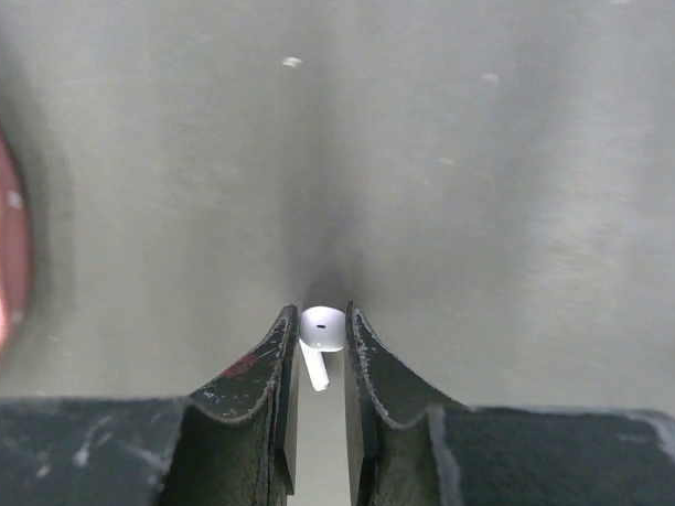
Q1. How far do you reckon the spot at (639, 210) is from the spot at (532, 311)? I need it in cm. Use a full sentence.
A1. Taking depth into account, the spot at (639, 210) and the spot at (532, 311) are 4.4 cm apart.

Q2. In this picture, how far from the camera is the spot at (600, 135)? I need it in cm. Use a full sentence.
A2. The range from the camera to the spot at (600, 135) is 13.0 cm.

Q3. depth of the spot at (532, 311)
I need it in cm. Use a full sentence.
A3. In camera coordinates, the spot at (532, 311) has a depth of 14.3 cm.

